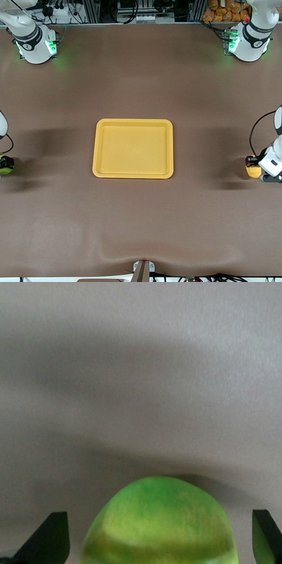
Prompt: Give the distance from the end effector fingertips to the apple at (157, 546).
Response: 28 mm.

